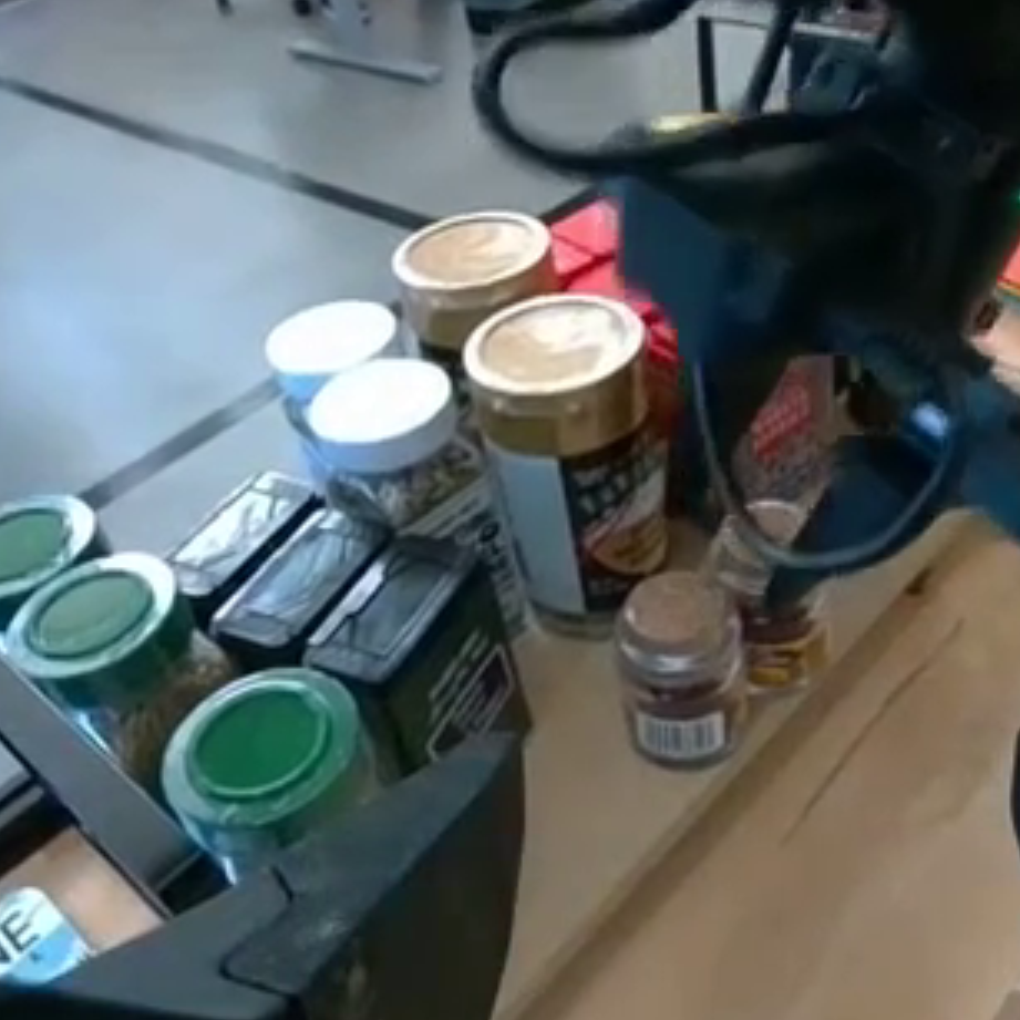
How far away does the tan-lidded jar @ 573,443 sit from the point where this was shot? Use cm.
33
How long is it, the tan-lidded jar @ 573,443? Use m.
0.12
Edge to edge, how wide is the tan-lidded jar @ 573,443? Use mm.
55
